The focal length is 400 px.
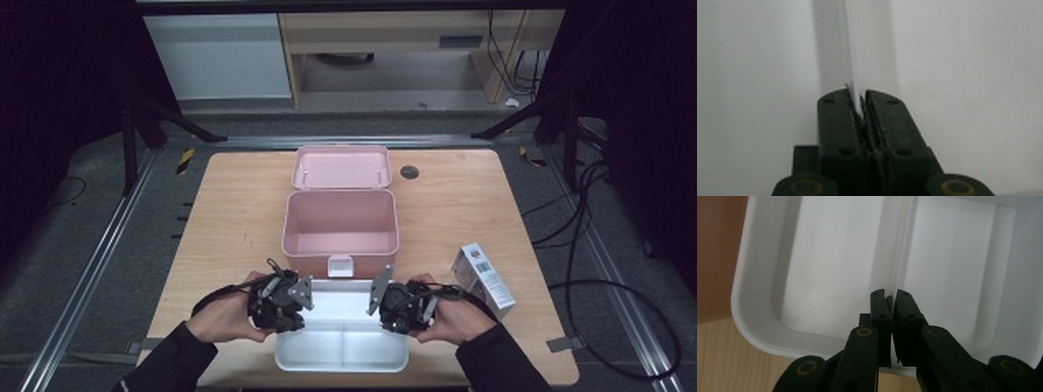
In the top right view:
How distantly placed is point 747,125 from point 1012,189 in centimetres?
11.6

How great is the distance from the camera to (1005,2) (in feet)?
0.579

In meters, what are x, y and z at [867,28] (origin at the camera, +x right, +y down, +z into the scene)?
(-0.001, -0.029, 0.170)

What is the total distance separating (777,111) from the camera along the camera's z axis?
0.165m

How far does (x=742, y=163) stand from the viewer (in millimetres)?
164

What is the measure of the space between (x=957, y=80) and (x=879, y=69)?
0.033 metres

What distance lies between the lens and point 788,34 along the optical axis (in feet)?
0.540

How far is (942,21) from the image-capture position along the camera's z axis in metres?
0.173

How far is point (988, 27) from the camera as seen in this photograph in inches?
6.95

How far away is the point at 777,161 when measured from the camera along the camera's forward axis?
166 millimetres

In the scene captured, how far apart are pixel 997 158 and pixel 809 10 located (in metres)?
0.102

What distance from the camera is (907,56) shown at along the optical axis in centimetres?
17.3

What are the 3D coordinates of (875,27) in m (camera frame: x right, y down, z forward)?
(0.002, -0.030, 0.170)

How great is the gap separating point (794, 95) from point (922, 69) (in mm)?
55

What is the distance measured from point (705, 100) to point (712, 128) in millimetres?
12

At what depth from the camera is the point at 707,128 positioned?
0.161 metres

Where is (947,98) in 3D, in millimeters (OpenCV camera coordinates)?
(32, 0, 175)

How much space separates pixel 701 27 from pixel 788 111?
5.1 cm
